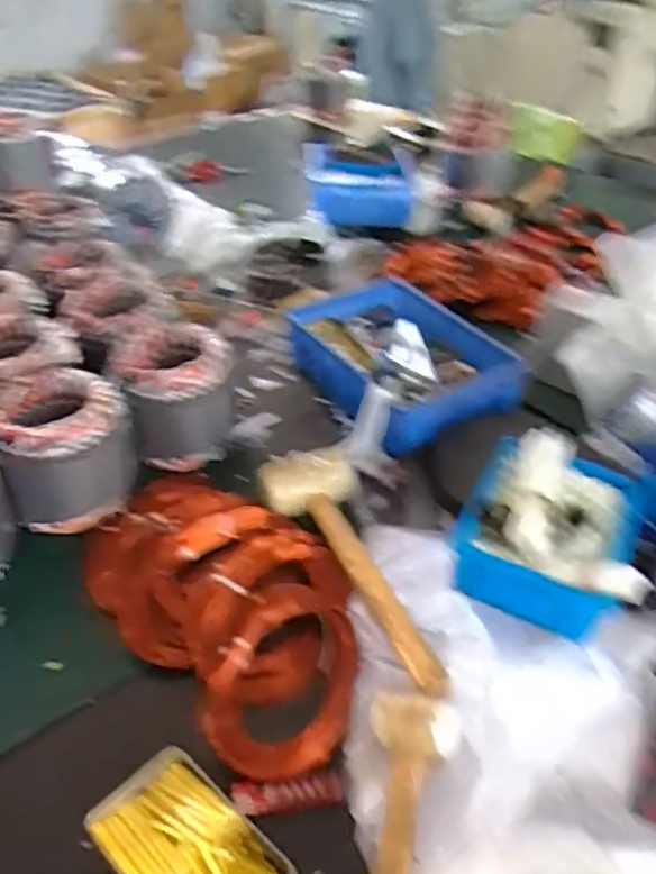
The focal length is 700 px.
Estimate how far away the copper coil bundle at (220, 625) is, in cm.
69.6
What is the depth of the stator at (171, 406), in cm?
86.0
